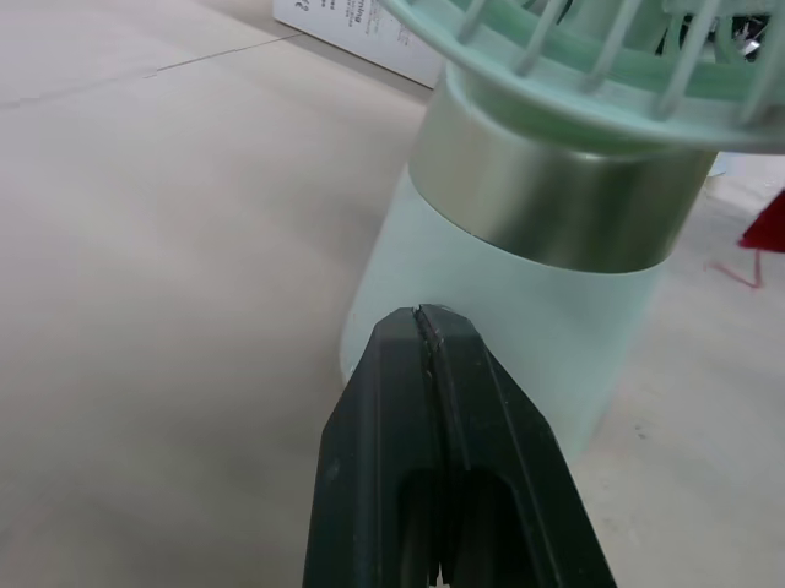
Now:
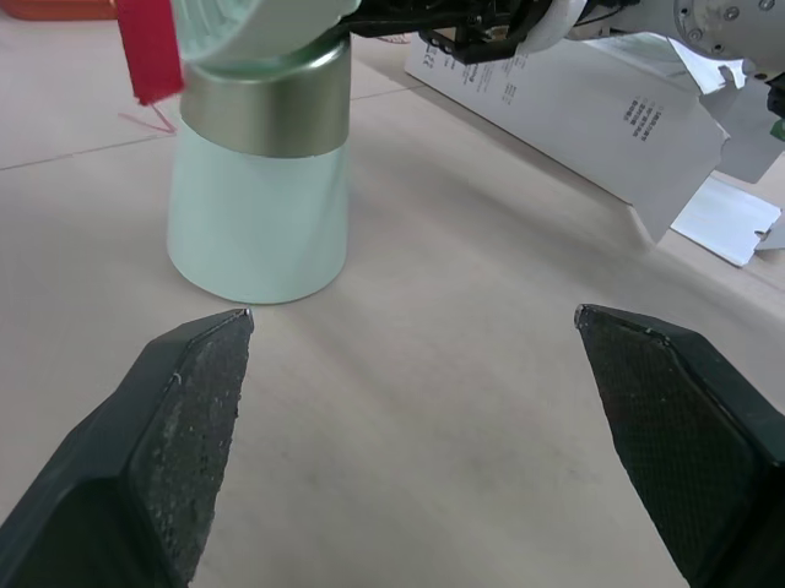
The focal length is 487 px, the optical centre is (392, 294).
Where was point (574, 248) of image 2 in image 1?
hidden
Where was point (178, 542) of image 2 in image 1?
on the gripper
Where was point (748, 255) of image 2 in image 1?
hidden
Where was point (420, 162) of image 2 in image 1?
[315, 124]
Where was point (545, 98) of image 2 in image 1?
hidden
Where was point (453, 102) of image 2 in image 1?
[339, 50]
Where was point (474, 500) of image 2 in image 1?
out of view
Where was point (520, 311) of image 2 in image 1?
hidden
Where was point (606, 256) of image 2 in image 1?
hidden
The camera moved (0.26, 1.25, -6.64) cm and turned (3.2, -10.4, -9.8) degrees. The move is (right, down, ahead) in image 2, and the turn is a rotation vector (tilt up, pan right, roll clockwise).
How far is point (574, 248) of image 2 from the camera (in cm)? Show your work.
Match in image 1: hidden, so can't triangulate
Estimated depth ≈ 29.6 cm
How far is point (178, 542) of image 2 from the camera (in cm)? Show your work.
Match in image 1: it moves with the camera, so can't triangulate
Estimated depth ≈ 6.5 cm
